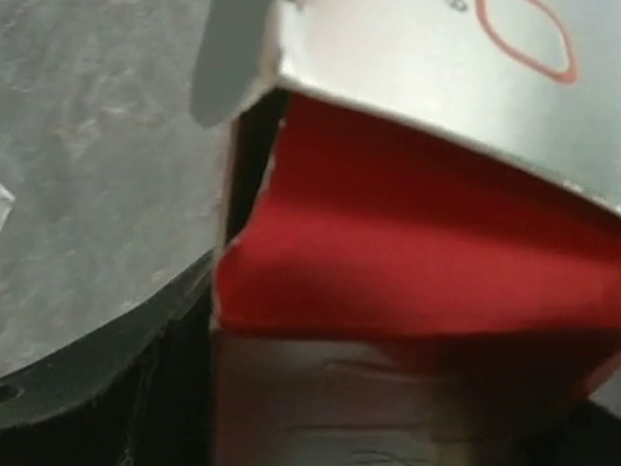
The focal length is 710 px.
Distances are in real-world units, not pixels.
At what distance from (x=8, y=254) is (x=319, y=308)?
230mm

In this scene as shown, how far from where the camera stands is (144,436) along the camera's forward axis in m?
0.085

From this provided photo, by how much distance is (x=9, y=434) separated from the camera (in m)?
0.053

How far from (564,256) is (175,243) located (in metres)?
0.335

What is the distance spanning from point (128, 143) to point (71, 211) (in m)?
0.058

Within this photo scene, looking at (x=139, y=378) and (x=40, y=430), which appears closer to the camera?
(x=40, y=430)

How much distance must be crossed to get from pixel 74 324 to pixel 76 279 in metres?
0.018

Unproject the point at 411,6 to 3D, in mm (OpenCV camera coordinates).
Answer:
(9, -20, 60)

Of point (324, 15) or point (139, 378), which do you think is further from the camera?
point (139, 378)

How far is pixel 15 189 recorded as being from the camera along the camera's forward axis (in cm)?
26.8

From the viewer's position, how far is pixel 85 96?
0.312 metres

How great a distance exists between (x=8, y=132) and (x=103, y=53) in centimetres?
7.7

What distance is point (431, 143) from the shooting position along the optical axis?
6.1cm

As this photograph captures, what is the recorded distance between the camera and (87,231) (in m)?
0.309

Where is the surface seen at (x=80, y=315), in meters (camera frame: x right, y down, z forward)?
(-0.095, 0.034, 0.301)

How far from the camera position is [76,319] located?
299 mm

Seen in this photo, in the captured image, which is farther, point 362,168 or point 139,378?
point 139,378

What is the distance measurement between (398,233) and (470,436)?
3.5cm

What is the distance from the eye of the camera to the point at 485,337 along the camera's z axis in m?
0.065

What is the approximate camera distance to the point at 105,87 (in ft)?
1.070

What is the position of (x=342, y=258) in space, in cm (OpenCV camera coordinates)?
(0.3, 0.2, 6.1)
